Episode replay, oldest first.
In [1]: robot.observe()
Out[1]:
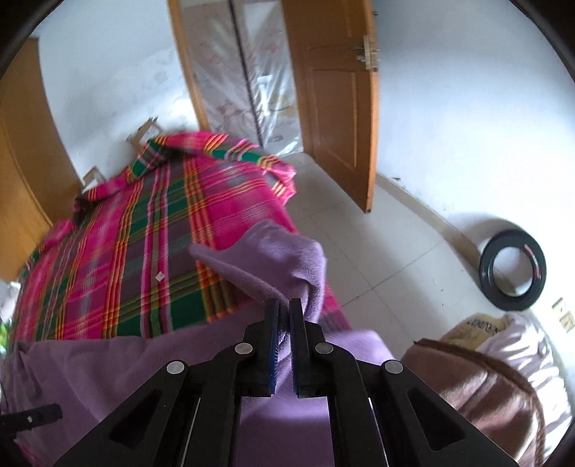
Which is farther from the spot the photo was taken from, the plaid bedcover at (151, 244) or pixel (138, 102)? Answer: pixel (138, 102)
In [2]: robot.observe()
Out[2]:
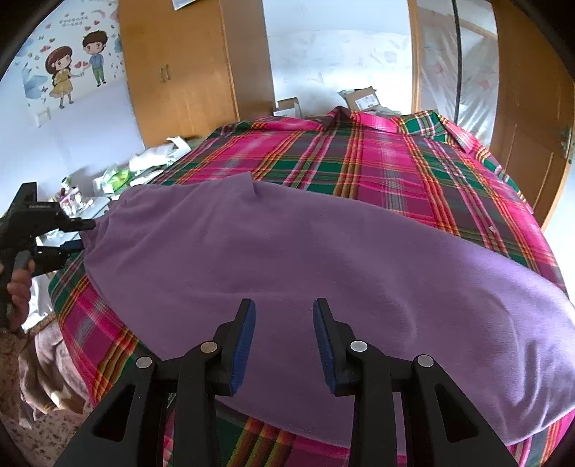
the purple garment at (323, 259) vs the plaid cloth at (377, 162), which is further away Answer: plaid cloth
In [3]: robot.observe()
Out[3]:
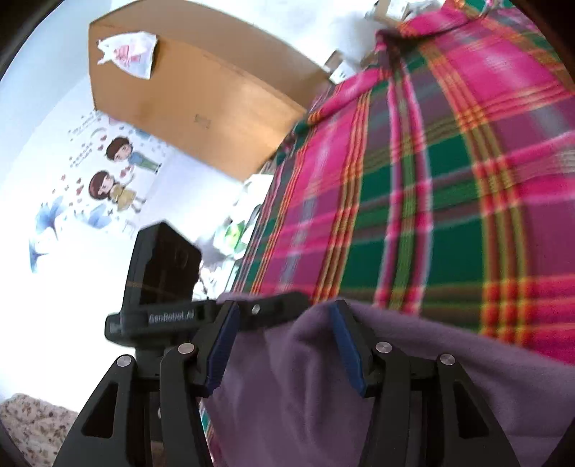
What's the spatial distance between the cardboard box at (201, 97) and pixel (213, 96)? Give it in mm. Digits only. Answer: 71
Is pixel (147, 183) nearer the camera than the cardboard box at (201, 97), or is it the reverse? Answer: cardboard box at (201, 97)
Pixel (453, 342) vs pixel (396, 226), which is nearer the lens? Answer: pixel (453, 342)
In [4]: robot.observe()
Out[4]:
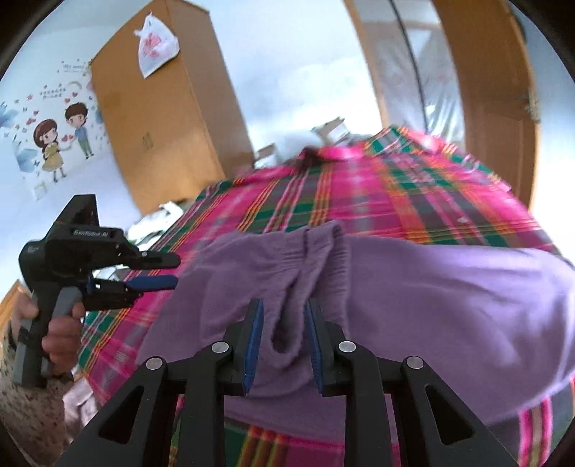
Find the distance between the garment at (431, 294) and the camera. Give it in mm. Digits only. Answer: 149
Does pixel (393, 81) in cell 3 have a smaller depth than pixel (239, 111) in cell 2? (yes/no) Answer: yes
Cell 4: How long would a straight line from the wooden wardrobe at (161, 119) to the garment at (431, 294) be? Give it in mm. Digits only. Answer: 1362
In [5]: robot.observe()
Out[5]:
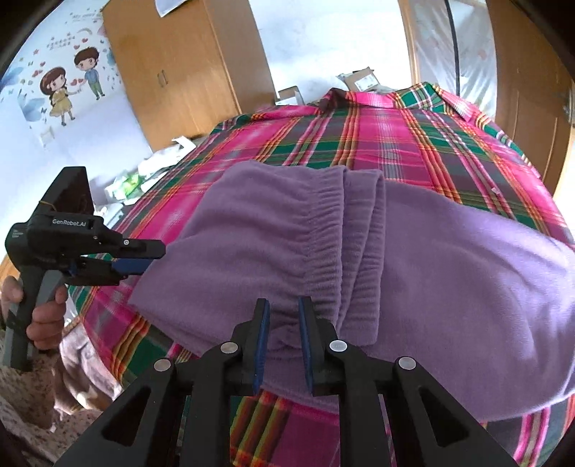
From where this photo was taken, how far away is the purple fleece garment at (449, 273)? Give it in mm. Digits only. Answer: 121
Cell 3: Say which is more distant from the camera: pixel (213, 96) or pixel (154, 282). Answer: pixel (213, 96)
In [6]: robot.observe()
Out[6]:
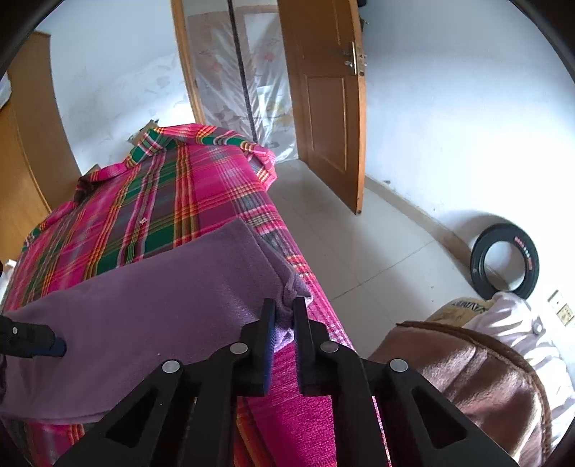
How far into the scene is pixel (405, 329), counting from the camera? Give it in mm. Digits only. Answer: 390
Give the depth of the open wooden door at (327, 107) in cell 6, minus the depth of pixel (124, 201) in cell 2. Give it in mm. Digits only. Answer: 876
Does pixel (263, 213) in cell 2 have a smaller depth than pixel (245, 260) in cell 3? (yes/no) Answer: yes
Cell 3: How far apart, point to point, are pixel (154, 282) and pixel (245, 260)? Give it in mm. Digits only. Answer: 213
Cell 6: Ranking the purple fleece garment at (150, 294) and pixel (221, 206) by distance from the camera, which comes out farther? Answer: pixel (221, 206)
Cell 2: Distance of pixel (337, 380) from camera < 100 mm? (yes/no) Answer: yes
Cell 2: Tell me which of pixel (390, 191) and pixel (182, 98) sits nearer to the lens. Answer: pixel (390, 191)
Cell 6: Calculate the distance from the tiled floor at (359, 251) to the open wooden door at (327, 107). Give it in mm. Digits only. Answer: 884
